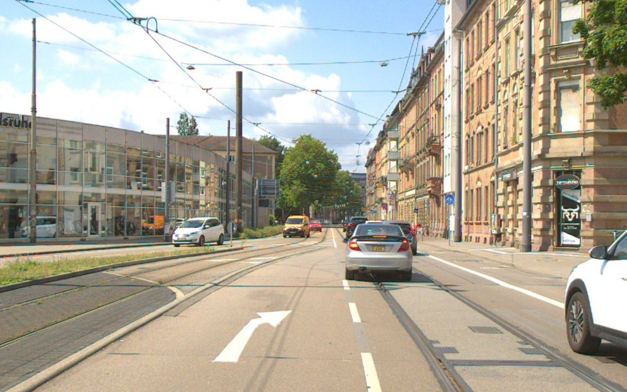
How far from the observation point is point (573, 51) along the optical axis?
3664 centimetres

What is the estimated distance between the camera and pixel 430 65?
255 ft

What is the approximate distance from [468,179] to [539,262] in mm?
27477

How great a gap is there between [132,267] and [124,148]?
1298 inches

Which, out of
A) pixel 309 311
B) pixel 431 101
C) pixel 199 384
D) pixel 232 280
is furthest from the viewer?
pixel 431 101

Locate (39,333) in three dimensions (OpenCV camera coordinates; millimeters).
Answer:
(-3726, 1781, 11623)

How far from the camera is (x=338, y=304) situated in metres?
16.0

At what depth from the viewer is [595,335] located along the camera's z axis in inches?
388

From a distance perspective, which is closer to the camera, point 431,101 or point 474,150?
point 474,150

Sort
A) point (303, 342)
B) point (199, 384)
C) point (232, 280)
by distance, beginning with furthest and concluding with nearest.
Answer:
1. point (232, 280)
2. point (303, 342)
3. point (199, 384)

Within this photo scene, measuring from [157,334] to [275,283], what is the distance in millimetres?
9891

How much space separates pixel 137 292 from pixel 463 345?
924 cm

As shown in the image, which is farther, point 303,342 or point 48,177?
point 48,177

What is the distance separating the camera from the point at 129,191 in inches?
2318

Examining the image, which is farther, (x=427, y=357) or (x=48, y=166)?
(x=48, y=166)

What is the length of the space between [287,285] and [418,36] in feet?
20.7

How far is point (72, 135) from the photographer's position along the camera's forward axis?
2116 inches

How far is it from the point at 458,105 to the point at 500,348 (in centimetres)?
4822

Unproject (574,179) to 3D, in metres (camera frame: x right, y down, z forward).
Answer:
(11.04, -0.65, 36.45)

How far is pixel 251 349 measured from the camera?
1033 centimetres

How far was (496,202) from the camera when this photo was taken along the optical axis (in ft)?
157

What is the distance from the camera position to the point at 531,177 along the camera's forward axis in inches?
1589

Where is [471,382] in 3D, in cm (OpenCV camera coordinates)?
(155, 175, 843)
